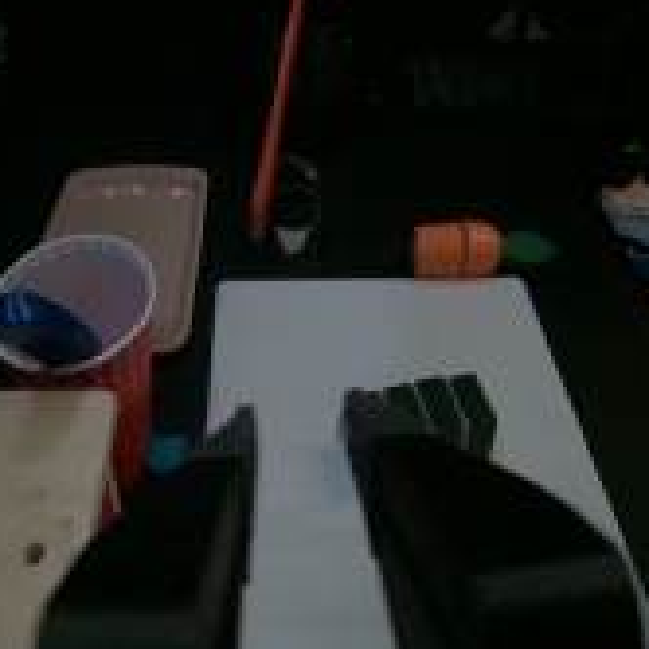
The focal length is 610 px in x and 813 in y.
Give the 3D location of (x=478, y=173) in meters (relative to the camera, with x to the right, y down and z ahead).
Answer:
(0.158, -0.116, 0.628)

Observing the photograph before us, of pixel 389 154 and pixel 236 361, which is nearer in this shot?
pixel 236 361

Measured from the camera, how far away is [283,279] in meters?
0.510

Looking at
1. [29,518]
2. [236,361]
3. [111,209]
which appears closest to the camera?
[29,518]

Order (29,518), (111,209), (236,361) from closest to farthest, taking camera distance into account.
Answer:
(29,518) < (236,361) < (111,209)

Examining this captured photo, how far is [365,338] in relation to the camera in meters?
0.467

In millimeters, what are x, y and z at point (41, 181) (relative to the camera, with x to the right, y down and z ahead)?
(-290, -110, 599)

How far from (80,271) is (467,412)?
25.6cm

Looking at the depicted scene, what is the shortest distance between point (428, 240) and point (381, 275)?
1.77 inches

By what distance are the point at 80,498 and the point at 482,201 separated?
1.485 ft

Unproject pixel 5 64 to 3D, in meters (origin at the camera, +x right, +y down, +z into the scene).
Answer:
(-0.409, -0.251, 0.749)

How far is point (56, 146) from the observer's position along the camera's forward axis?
0.642m

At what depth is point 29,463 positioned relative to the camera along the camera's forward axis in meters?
0.265

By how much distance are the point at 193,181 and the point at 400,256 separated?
0.688 feet

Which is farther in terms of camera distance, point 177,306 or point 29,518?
point 177,306

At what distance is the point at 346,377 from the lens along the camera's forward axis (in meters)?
0.441

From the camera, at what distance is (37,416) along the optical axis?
282 millimetres

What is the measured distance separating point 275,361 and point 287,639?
0.543 ft

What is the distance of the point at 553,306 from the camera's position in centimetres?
50.3

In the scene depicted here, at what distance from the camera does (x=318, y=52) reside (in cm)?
63.7

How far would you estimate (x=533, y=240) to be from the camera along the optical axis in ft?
1.809

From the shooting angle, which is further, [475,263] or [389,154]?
[389,154]

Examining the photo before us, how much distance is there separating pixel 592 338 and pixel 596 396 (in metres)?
0.052
